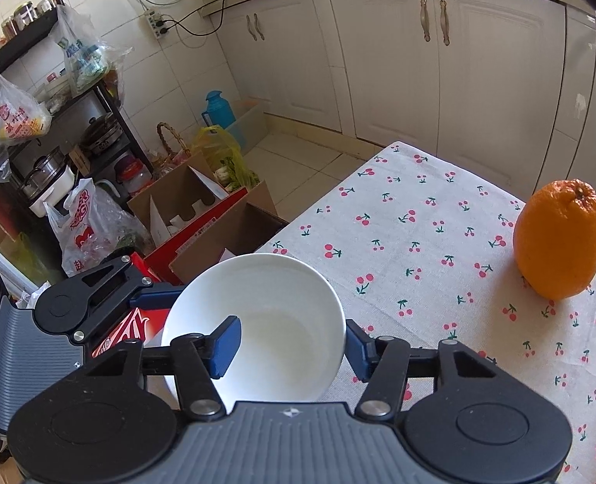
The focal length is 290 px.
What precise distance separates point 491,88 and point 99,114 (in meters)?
1.602

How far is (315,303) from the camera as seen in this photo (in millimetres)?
156

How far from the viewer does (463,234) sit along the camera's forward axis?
223 mm

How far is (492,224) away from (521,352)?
0.390 ft

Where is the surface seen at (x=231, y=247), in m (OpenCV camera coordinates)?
(-0.159, 0.013, 0.679)

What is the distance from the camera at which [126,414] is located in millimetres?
46

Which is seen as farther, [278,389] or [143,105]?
[143,105]

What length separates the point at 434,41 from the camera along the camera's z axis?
60.6 centimetres

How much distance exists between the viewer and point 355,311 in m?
0.204

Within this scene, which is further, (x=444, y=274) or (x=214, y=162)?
(x=214, y=162)

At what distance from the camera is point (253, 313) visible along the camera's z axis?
17.0 centimetres

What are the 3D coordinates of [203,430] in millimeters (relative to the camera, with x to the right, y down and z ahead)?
(-19, 37, 46)

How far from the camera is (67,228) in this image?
83.9 centimetres

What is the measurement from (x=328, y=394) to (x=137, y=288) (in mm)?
145

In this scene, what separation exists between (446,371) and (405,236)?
181 mm

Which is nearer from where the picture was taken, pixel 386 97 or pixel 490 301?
pixel 490 301

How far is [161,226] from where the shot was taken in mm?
731

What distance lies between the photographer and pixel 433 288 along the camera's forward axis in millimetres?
201

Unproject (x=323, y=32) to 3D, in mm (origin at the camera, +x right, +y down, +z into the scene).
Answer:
(98, -774, 855)

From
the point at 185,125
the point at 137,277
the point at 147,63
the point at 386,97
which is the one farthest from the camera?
the point at 185,125

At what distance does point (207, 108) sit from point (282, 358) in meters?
1.488

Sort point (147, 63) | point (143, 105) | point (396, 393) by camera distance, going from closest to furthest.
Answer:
point (396, 393)
point (147, 63)
point (143, 105)
